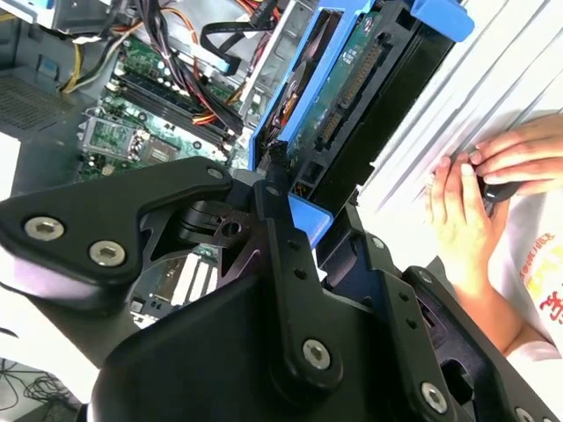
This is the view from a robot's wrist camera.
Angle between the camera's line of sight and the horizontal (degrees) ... 60 degrees
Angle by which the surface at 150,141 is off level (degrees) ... 2 degrees
